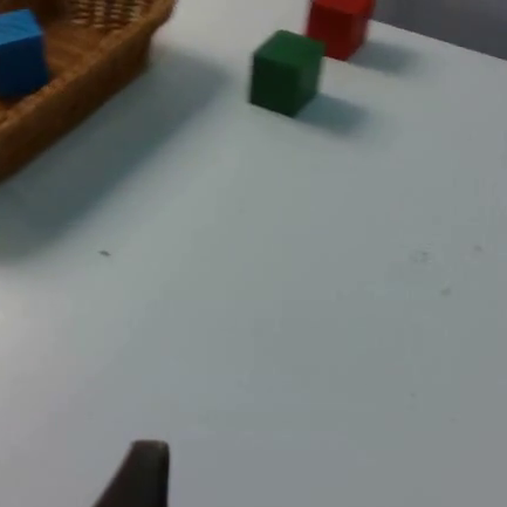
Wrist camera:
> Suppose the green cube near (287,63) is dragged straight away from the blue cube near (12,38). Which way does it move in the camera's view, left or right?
right
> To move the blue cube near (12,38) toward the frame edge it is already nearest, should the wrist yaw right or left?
right
